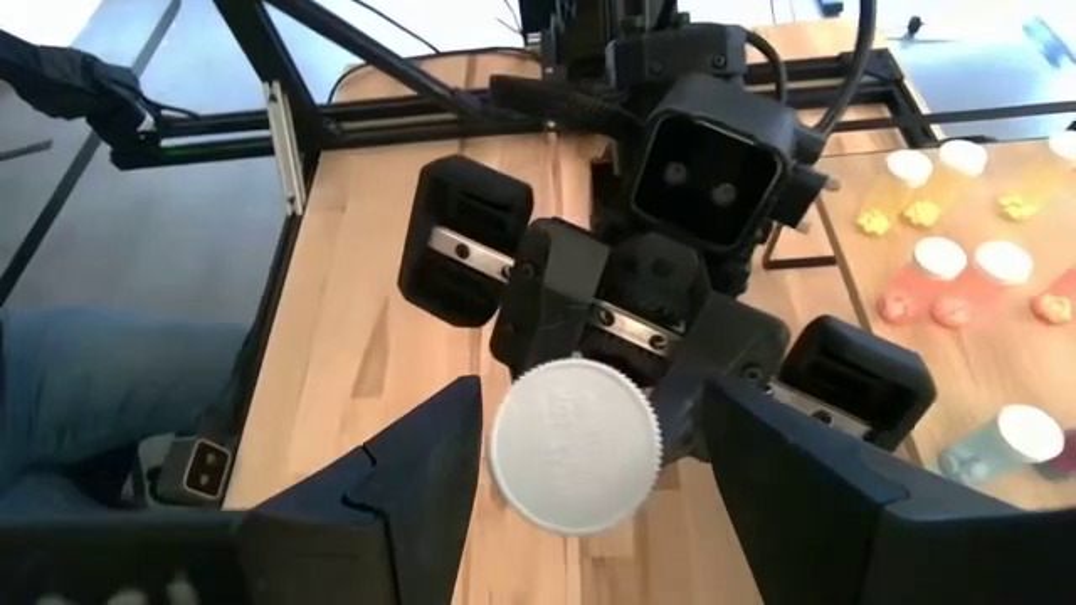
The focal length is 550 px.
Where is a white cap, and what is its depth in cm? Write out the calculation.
Pixel: (574, 436)
Opposite edges: (538, 523), (615, 369)
Size in the image = √((615 - 538)² + (523 - 369)²) = 172 px
Actual size ≈ 2.9 cm
Distance from the camera = focal length · actual size / size in the image = 550 · 2.9 / 172 = 9.3 cm
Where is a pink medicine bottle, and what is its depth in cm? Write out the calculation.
Pixel: (935, 266)
Opposite edges: (886, 319), (953, 241)
Size in the image = √((953 - 886)² + (319 - 241)²) = 103 px
Actual size ≈ 6.3 cm
Distance from the camera = focal length · actual size / size in the image = 550 · 6.3 / 103 = 33.6 cm
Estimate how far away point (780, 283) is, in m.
0.549
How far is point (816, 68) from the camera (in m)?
0.689
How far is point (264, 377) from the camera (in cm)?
54.2
